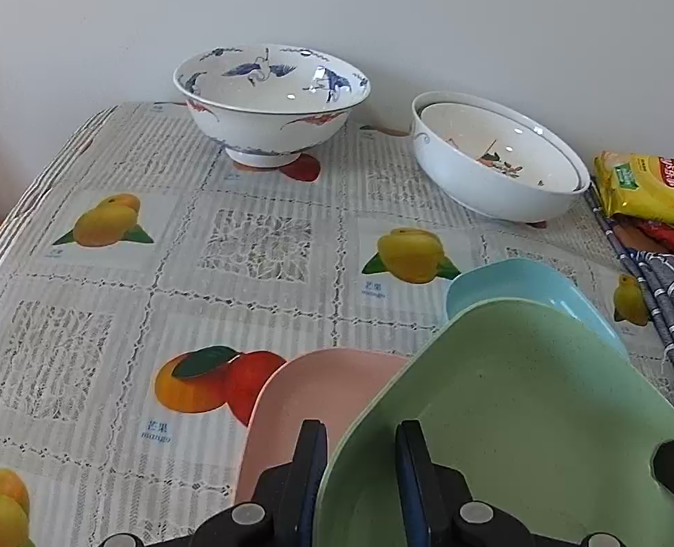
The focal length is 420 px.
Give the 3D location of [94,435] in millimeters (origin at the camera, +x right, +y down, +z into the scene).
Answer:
(-137, 86, 196)

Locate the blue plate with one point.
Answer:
(517, 290)

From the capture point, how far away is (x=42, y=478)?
0.17m

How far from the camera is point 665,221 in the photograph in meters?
0.41

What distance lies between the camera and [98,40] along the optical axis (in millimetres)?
404

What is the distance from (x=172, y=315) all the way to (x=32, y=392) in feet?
0.35

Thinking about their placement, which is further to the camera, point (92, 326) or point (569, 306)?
point (569, 306)

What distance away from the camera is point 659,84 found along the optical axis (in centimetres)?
42.9

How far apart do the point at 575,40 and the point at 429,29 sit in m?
0.19

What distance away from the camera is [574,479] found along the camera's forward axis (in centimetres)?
13.2

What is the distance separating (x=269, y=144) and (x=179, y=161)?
0.10m

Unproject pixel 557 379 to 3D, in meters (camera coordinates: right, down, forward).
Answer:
(0.087, 0.040, 0.146)

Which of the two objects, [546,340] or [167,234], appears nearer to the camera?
[546,340]

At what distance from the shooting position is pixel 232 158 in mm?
397

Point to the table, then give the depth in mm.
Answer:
[90, 294], 259 mm

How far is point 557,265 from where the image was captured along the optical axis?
36.1 cm

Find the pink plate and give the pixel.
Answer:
(310, 390)

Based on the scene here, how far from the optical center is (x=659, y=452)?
124 millimetres

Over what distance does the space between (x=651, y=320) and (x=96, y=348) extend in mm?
495

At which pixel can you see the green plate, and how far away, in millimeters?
[512,454], 136 millimeters

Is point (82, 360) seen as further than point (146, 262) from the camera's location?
No
